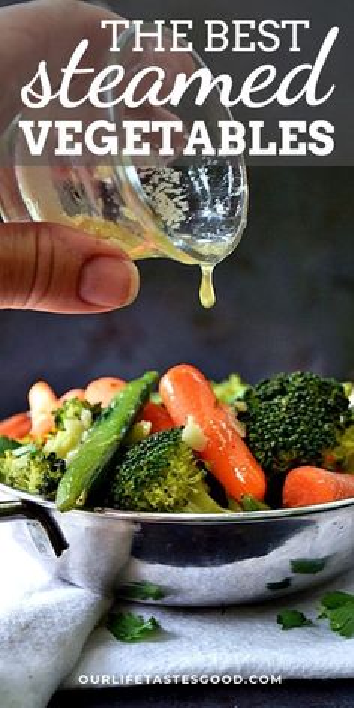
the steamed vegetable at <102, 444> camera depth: 24 inches.
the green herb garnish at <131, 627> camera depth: 23 inches.
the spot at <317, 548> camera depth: 23 inches.
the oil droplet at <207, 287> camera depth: 24 inches.
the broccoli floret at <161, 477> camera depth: 23 inches.
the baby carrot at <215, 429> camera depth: 25 inches.
